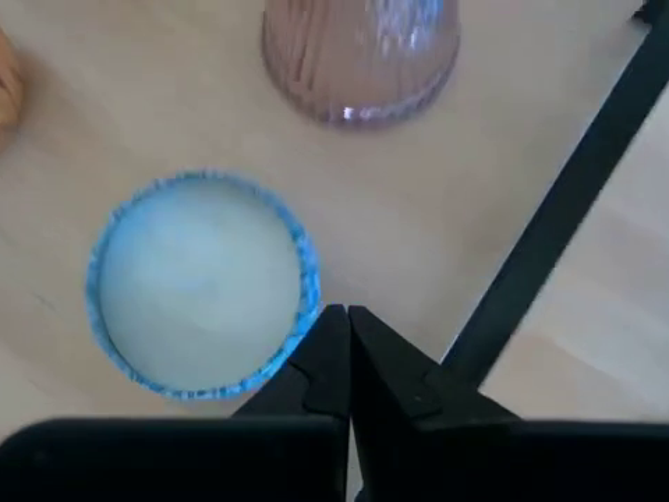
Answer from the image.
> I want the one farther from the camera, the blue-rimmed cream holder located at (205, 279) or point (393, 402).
The blue-rimmed cream holder located at (205, 279)
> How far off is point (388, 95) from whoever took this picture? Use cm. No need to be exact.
15 cm
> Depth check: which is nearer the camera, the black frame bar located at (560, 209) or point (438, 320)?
The black frame bar located at (560, 209)
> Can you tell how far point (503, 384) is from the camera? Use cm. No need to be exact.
29 cm
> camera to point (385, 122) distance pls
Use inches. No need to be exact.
6 in
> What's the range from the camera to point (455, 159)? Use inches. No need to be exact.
6 in
